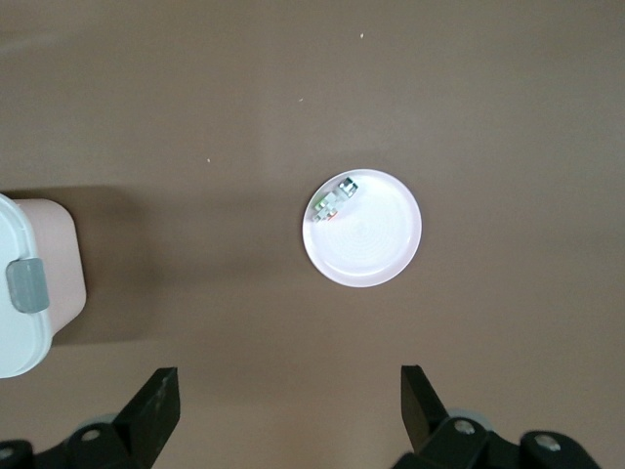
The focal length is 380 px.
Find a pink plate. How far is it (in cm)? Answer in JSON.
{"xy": [362, 227], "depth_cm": 60.0}
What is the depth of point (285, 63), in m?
0.555
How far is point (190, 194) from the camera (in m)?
0.587
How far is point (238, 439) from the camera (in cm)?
66.5
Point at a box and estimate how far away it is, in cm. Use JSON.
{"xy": [29, 283], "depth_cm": 44.5}
